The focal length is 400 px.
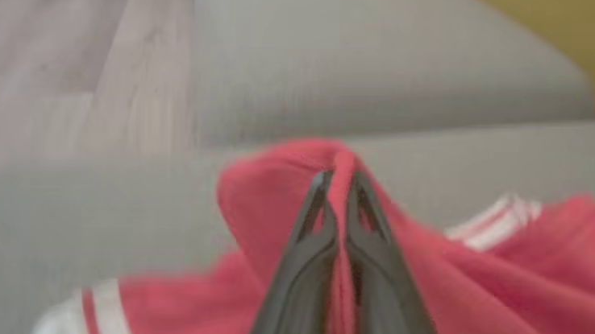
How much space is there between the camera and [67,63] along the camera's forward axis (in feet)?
3.674

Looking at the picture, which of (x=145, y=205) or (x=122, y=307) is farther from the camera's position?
(x=145, y=205)

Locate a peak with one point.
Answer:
(314, 174)

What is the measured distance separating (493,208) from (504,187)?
33 mm

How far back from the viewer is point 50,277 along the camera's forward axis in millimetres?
190

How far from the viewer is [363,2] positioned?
58.9cm

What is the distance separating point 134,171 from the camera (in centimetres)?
26.1

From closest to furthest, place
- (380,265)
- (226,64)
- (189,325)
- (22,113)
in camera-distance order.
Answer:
(380,265) → (189,325) → (226,64) → (22,113)

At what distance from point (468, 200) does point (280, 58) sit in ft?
0.963

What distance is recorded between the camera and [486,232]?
8.33 inches

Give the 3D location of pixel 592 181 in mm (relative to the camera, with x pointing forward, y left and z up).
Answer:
(267, -217, -11)

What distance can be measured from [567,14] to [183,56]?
3.260 ft

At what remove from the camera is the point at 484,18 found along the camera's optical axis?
2.067ft

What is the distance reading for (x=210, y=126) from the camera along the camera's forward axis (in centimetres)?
47.2

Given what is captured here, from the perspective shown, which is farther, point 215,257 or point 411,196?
point 411,196

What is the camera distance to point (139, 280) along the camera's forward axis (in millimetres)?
179

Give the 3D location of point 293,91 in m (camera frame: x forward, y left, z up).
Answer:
(0.432, 0.004, 0.083)

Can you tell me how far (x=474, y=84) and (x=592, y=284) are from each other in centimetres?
34.8
